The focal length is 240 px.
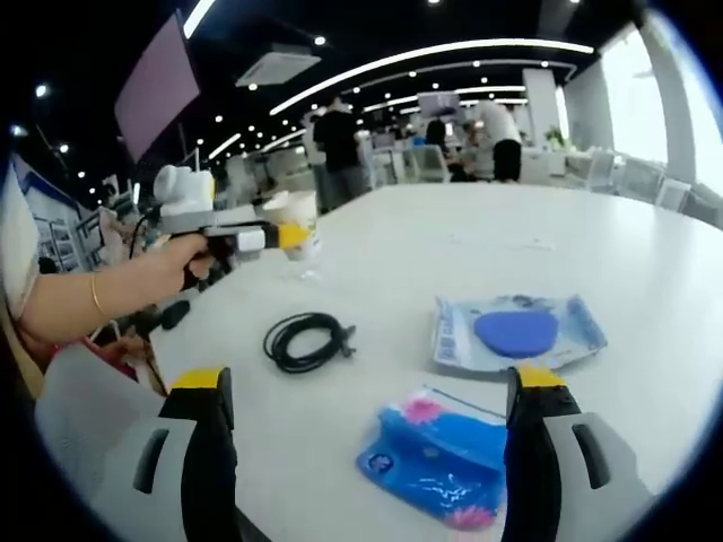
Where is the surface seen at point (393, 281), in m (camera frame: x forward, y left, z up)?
(0.402, -0.046, -0.025)

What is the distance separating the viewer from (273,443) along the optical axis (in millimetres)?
180

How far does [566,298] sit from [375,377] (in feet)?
0.888

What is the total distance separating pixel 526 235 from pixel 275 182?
5534 millimetres

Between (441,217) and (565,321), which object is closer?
(565,321)

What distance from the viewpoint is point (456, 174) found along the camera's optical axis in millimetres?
2328

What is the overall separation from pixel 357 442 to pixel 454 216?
589 millimetres

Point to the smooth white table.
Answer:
(633, 260)

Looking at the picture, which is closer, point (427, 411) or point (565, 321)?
point (427, 411)

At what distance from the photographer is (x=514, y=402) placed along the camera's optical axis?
73mm

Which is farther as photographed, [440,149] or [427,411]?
[440,149]

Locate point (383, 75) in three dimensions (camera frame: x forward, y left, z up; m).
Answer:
(3.953, -0.371, 4.146)

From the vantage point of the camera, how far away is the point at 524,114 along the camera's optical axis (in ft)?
12.572

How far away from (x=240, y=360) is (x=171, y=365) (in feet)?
0.558

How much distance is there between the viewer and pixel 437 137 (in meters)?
2.349

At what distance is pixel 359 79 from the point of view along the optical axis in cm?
404.1

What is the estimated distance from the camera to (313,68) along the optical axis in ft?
9.663

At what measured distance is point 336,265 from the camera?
498mm
